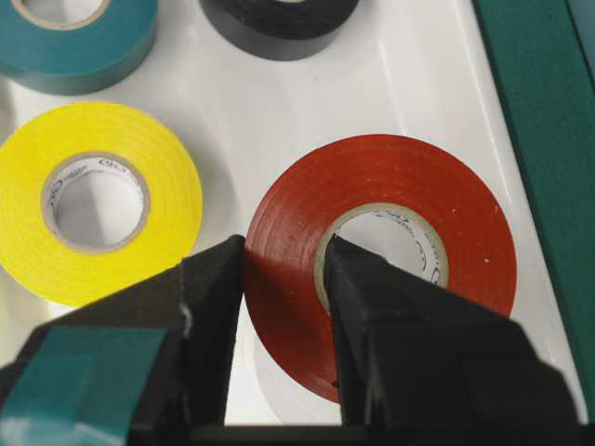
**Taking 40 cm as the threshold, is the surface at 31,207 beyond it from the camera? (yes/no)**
No

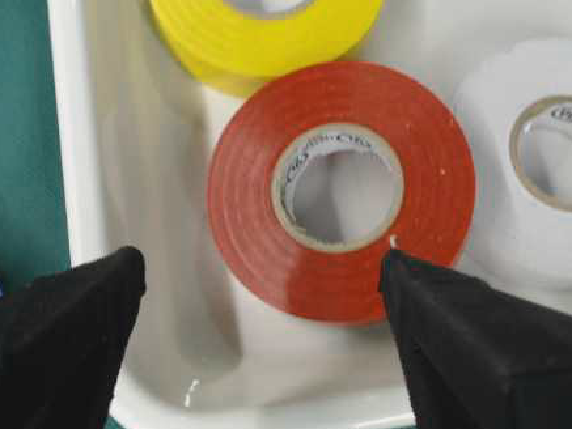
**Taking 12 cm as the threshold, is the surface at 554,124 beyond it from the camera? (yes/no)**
Yes

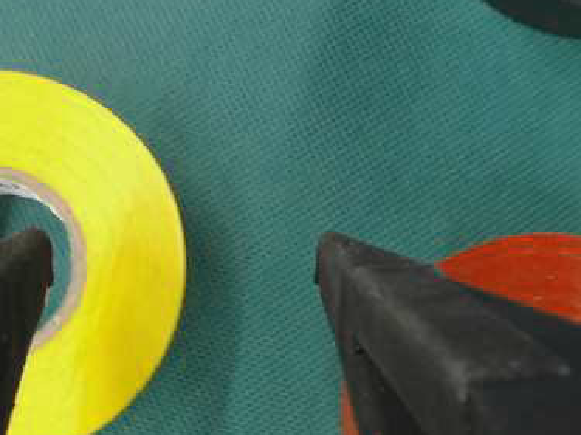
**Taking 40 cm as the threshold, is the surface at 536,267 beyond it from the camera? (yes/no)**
No

